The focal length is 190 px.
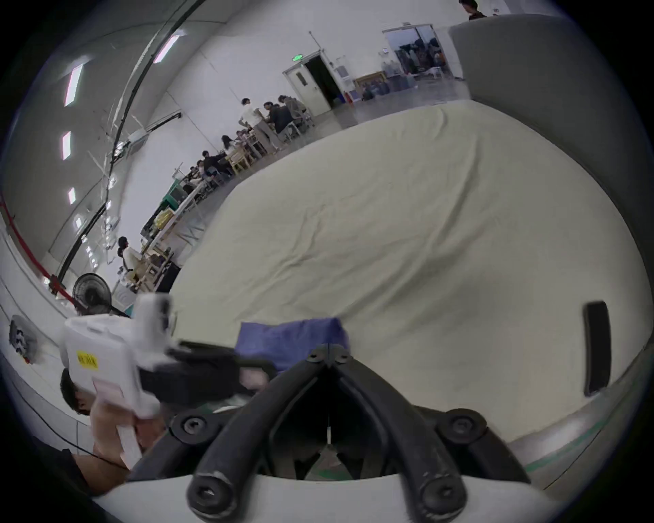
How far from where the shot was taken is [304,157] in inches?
41.66

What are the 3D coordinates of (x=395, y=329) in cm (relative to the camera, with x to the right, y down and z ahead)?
(10.9, 10.8, 28.4)

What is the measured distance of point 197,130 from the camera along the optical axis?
5.789 m

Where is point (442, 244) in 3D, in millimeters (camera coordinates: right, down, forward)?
(219, -32, 325)

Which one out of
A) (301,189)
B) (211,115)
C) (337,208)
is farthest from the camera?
(211,115)

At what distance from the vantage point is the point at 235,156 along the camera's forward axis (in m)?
4.423

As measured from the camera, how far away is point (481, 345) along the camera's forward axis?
0.201m

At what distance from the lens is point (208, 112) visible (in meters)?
5.184

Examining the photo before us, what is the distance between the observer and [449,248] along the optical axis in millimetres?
313

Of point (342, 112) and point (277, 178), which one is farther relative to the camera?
point (342, 112)

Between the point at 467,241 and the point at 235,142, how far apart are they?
227.27 inches

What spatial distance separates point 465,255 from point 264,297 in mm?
460

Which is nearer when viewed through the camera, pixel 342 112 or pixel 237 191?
pixel 237 191

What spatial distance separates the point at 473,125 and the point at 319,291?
2.877ft

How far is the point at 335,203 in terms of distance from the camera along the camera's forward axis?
1.888 feet

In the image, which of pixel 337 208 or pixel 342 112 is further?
pixel 342 112

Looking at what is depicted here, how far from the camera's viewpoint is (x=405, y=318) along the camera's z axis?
0.940 ft

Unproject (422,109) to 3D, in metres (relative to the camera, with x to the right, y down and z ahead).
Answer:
(0.555, -0.879, 0.801)

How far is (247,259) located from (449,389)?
2.151 ft

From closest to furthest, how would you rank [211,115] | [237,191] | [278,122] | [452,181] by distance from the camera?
[452,181], [237,191], [278,122], [211,115]

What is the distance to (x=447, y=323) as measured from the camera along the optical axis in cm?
24.7

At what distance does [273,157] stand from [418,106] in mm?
3386

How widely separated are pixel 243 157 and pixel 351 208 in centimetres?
542.5
